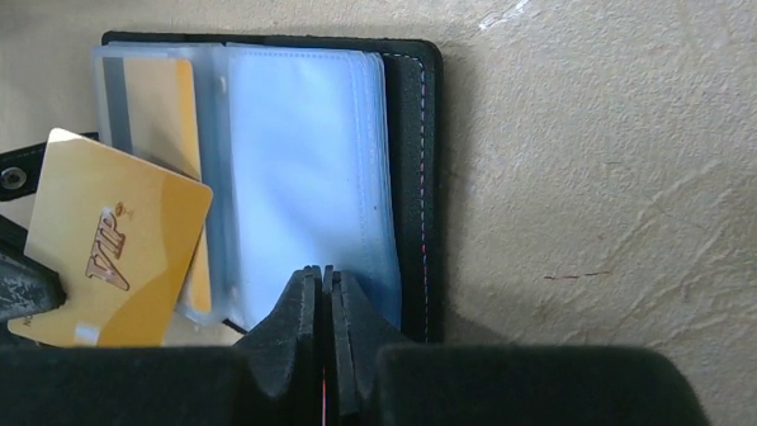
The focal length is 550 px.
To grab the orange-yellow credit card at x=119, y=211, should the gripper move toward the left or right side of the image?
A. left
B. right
A
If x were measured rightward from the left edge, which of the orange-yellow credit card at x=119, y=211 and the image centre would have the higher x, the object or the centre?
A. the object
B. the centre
B
